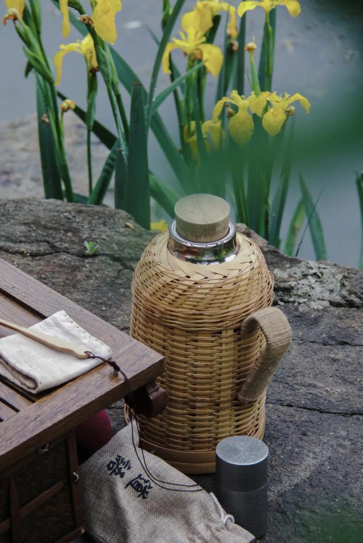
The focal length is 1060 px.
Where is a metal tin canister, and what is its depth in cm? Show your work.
Location: (244, 480)
Edges: (236, 435), (256, 537)
Apparent span = sqrt((256 - 236)^2 + (537 - 435)^2) = 104 px
Physical span ≈ 10.4 cm
Distance = focal length * physical span / apparent span = 1060 * 10.4 / 104 = 106.0 cm
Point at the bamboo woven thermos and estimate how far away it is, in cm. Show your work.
Location: (207, 332)
Edges: (205, 194), (207, 470)
Apparent span = sqrt((207 - 205)^2 + (470 - 194)^2) = 276 px
Physical span ≈ 28.5 cm
Distance = focal length * physical span / apparent span = 1060 * 28.5 / 276 = 109.5 cm
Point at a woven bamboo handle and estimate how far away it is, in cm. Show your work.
Location: (270, 354)
Edges: (252, 401), (275, 307)
Apparent span = sqrt((275 - 252)^2 + (401 - 307)^2) = 97 px
Physical span ≈ 9.7 cm
Distance = focal length * physical span / apparent span = 1060 * 9.7 / 97 = 106.0 cm
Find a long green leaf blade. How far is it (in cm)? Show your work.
Location: (137, 163)
Edges: (136, 82), (138, 223)
Apparent span = sqrt((138 - 136)^2 + (223 - 82)^2) = 141 px
Physical span ≈ 18.5 cm
Distance = focal length * physical span / apparent span = 1060 * 18.5 / 141 = 139.1 cm
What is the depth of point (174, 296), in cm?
106.7
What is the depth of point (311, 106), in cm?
52.4
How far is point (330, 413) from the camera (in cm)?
125.7
